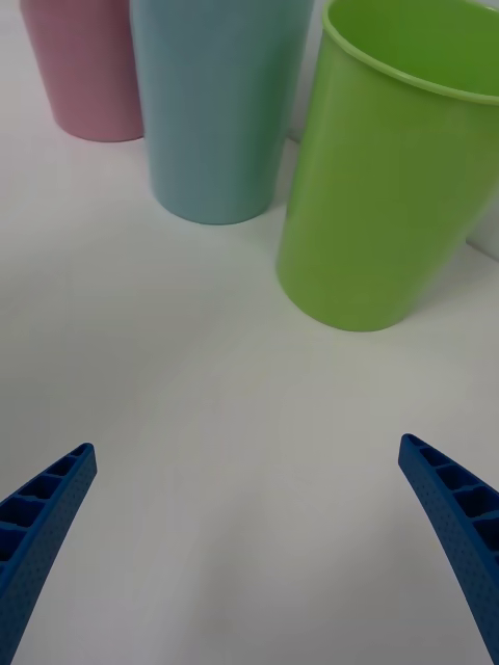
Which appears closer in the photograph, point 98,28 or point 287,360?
point 287,360

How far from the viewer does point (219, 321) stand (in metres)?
0.382

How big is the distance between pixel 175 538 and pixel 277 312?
215 millimetres

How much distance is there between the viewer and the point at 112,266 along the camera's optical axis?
405 millimetres

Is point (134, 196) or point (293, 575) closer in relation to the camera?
point (293, 575)

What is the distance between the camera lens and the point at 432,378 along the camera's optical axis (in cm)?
37.1

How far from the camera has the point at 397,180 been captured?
0.258 m

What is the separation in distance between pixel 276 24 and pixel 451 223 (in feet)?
0.653

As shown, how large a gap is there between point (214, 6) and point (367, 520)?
1.257ft

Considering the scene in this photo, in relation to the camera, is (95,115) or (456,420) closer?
(456,420)

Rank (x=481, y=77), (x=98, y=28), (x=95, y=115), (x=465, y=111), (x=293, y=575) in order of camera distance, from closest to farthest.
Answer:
1. (x=465, y=111)
2. (x=293, y=575)
3. (x=481, y=77)
4. (x=98, y=28)
5. (x=95, y=115)

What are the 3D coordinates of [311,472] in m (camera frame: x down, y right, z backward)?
(0.105, 0.051, -0.312)

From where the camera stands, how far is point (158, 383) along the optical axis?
34.0 centimetres

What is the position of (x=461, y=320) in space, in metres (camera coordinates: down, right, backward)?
(-0.015, 0.220, -0.414)

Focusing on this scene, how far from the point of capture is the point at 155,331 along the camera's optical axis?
367 mm

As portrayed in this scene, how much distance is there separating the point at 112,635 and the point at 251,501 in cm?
11.6

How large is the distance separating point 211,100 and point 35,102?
0.355m

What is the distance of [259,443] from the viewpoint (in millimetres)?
320

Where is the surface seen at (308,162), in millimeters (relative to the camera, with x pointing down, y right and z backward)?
(-129, 47, -304)

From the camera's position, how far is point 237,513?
0.290 m

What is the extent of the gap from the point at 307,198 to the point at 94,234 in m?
0.233

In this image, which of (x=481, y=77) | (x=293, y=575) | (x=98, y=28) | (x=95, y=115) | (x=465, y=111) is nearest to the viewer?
(x=465, y=111)

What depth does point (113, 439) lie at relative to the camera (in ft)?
1.017
